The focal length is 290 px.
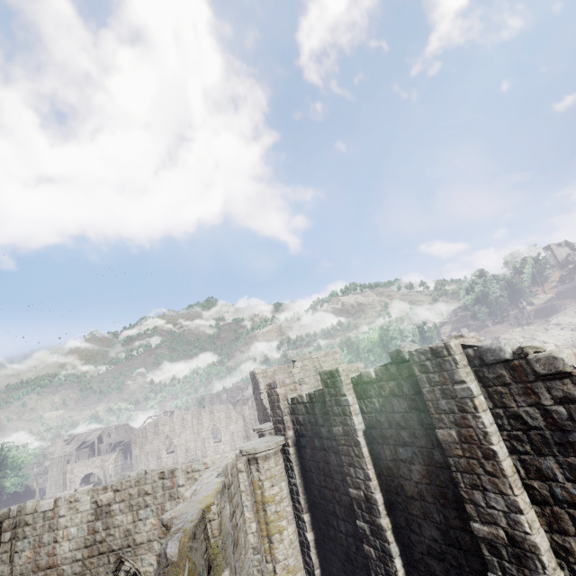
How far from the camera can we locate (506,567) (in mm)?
6172

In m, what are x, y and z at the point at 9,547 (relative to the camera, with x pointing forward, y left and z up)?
(11.45, 11.07, -10.32)

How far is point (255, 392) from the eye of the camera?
81.9ft

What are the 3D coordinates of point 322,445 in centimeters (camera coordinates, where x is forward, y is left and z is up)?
(1194, -144, -651)

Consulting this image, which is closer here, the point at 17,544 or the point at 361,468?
the point at 361,468

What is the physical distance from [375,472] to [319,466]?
3427 millimetres

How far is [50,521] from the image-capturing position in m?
11.9

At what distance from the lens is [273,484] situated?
41.3 ft

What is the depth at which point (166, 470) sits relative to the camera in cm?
1235

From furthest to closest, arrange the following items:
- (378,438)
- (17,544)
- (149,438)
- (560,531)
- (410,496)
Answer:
(149,438) > (17,544) > (378,438) > (410,496) > (560,531)

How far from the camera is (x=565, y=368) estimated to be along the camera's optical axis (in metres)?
5.62

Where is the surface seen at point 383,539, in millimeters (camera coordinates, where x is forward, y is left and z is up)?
(8867, -2951, -7745)

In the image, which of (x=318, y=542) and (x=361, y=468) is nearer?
(x=361, y=468)

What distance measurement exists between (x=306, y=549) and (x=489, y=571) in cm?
819

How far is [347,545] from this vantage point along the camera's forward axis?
35.4 feet

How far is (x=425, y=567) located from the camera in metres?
8.16

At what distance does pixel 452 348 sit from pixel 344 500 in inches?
309

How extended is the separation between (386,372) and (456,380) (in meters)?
2.43

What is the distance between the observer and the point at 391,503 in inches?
357

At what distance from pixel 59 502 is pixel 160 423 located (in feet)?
139

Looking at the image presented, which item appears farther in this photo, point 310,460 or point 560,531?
point 310,460

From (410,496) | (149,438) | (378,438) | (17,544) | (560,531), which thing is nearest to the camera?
(560,531)

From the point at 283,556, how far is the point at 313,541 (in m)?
1.36
